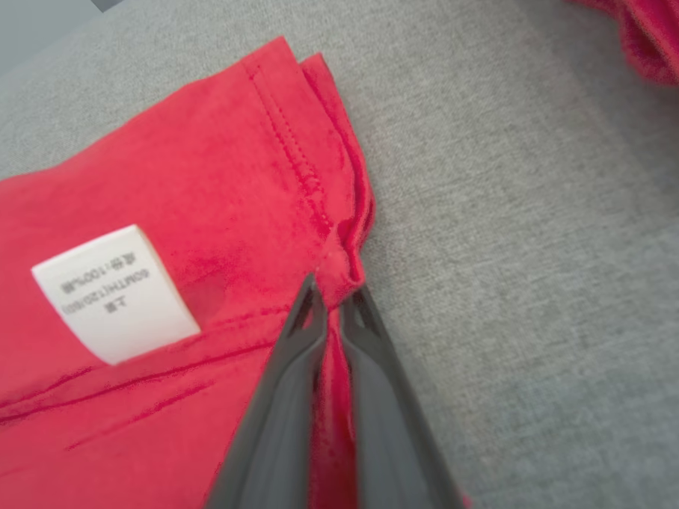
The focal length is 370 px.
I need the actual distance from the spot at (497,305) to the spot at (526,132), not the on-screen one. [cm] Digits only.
5
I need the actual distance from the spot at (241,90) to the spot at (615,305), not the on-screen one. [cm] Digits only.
12
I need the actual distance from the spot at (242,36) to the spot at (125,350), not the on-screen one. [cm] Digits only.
14
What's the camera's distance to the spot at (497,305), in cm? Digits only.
9
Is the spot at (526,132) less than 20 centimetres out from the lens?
yes
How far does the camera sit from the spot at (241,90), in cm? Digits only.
12
